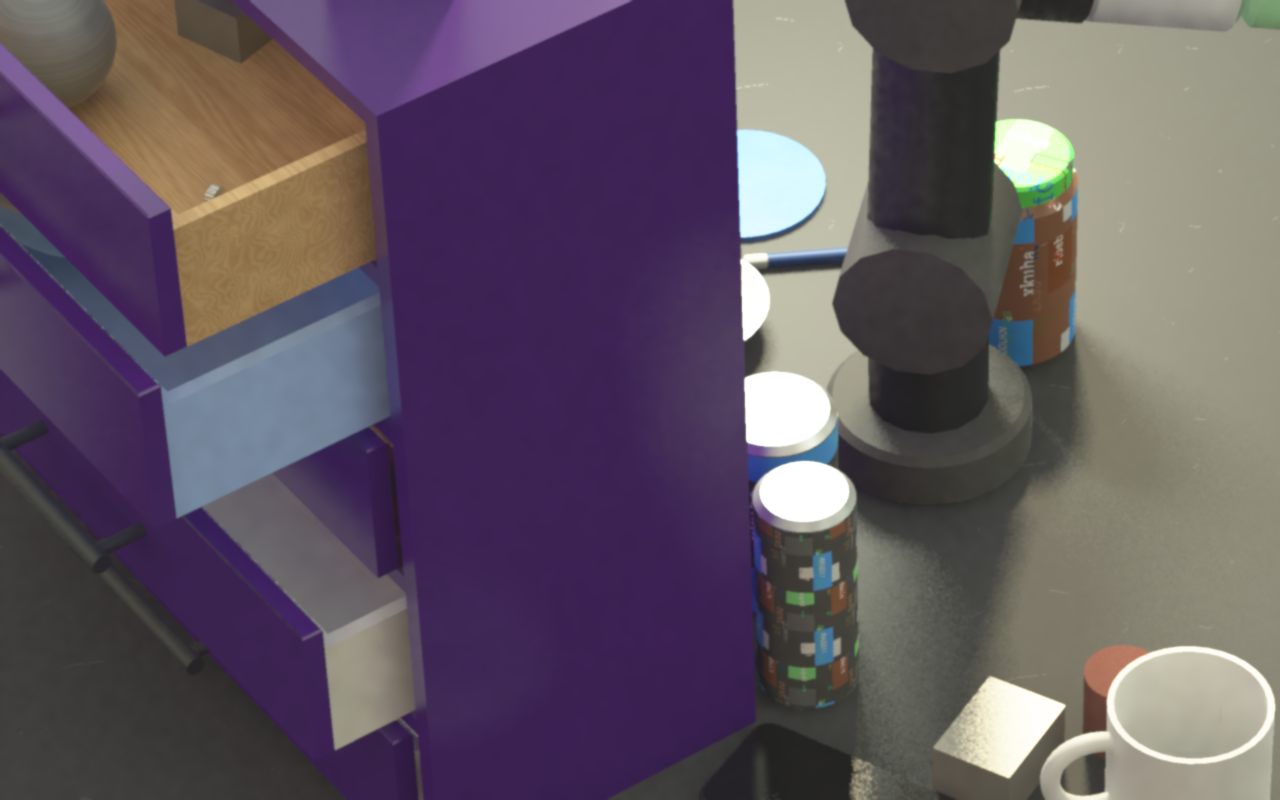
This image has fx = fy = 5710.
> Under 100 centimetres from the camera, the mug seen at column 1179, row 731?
No
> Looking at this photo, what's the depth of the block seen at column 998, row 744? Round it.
Roughly 292 centimetres
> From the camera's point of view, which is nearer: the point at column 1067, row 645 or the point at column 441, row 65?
The point at column 441, row 65
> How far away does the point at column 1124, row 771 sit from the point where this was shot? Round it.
Roughly 287 centimetres
